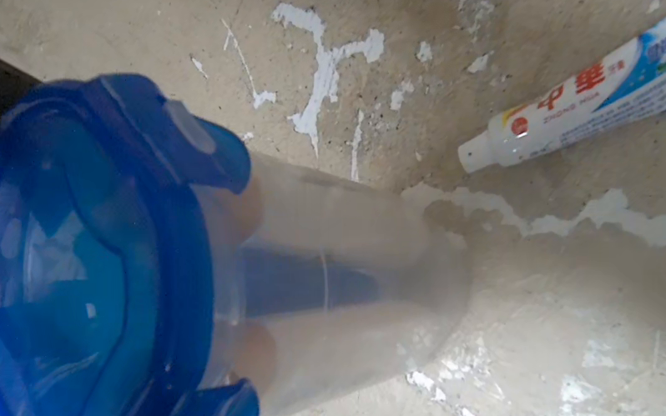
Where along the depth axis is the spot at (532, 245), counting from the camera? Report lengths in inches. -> 8.3 inches
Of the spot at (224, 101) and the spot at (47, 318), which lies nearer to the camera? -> The spot at (47, 318)
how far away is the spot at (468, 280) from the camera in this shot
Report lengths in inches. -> 8.8 inches
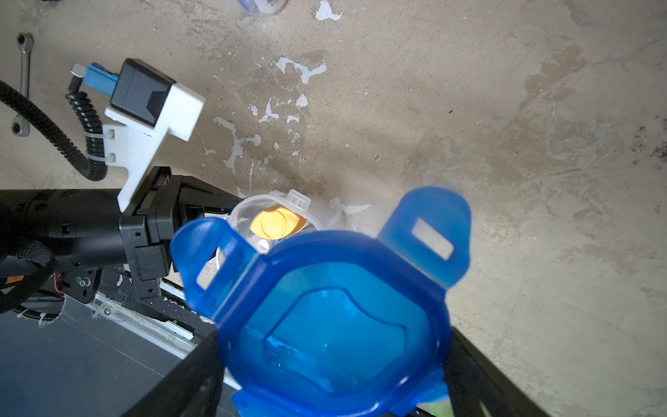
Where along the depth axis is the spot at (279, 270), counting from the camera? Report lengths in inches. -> 3.0 inches
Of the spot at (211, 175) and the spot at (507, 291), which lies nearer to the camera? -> The spot at (507, 291)
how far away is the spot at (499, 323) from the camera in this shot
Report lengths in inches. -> 10.6 inches
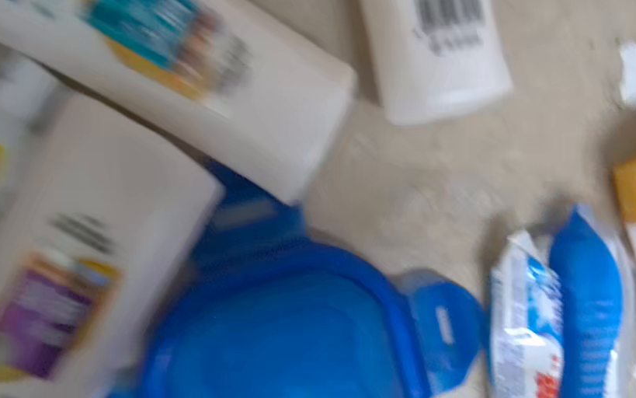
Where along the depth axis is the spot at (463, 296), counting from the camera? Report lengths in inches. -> 6.6 inches
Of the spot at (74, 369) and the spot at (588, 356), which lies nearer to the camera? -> The spot at (74, 369)
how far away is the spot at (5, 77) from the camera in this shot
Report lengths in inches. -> 5.8 inches
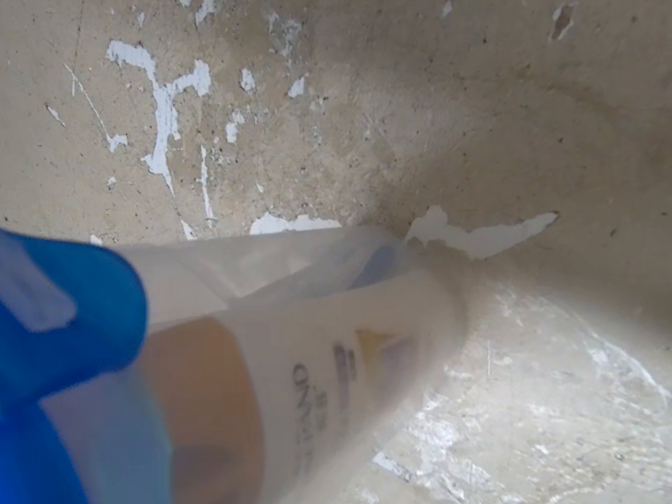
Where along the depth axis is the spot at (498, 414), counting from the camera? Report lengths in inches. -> 6.8 inches
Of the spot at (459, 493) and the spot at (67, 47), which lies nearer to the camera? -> The spot at (459, 493)
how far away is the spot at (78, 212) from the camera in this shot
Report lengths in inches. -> 11.9 inches
